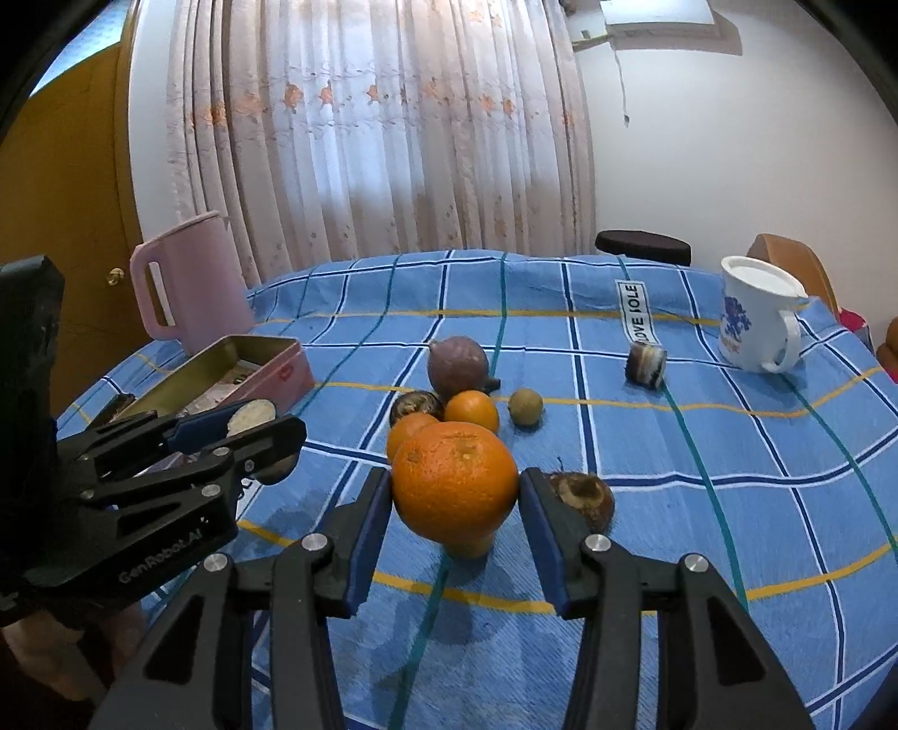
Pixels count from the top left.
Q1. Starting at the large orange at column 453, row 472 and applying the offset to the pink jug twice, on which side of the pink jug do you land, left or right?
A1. Left

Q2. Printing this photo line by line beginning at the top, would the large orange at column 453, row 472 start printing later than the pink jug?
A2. Yes

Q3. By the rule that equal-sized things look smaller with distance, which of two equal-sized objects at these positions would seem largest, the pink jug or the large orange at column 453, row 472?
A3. The large orange

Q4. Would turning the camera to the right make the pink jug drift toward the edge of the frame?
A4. Yes

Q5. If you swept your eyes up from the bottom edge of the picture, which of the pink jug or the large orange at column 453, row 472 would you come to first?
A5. The large orange

